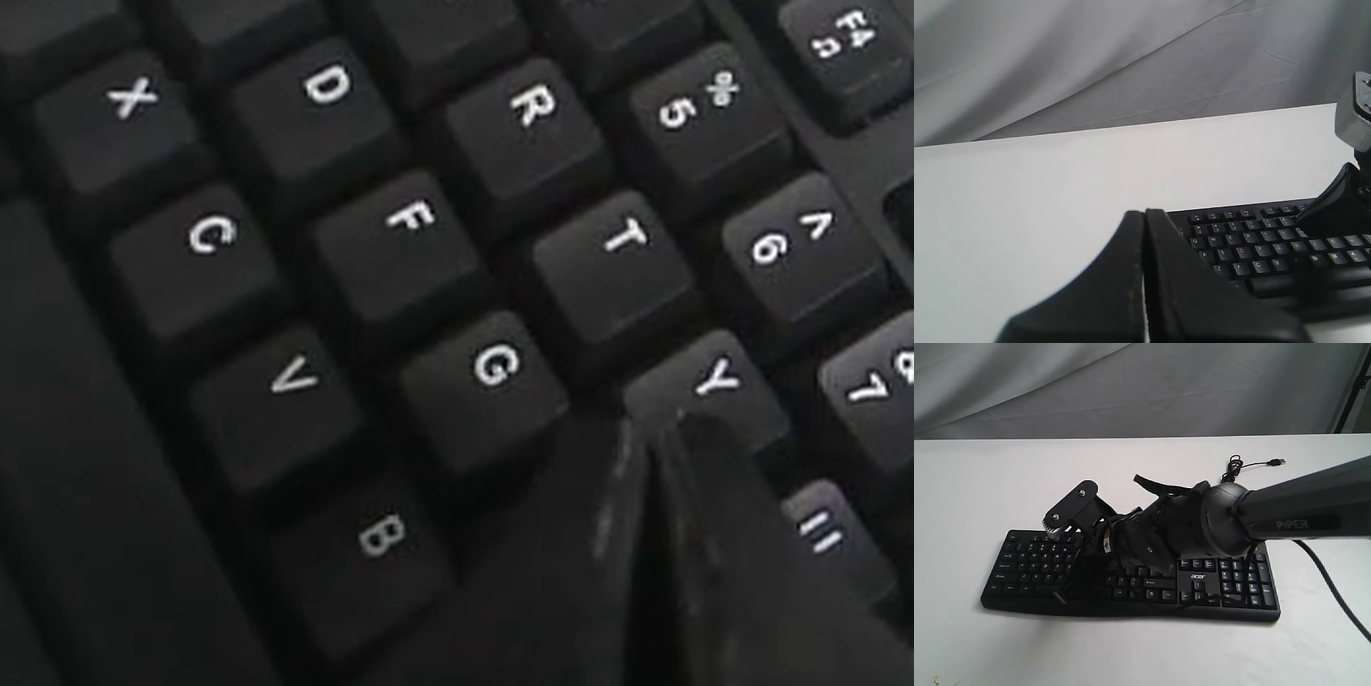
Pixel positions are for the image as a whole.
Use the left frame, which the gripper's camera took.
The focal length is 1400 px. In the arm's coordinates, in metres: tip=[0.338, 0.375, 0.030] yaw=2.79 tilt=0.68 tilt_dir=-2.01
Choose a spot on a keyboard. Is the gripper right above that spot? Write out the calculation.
Keyboard: pixel (308, 101)
Going straight down, the gripper lands at: (624, 605)
Error right in the picture ≈ -0.036 m
Error up in the picture ≈ 0.054 m
Picture right, in the arm's axes = (cos(yaw), sin(yaw)) = (cos(2.79), sin(2.79)) = (-0.939, 0.344)
Picture up, in the arm's axes = (-sin(yaw), cos(yaw)) = (-0.344, -0.939)
Move = error right × picture right + error up × picture up = -0.036 × (-0.939, 0.344) + 0.054 × (-0.344, -0.939) = (0.015, -0.063) m
New position = tip + move = (0.338, 0.375) + (0.015, -0.063) = (0.353, 0.312) m
Length of the move = √(0.015² + (-0.063)²) = 0.065 m
Lined up (within 0.02 m)? 0.065 ≥ 0.02, so no
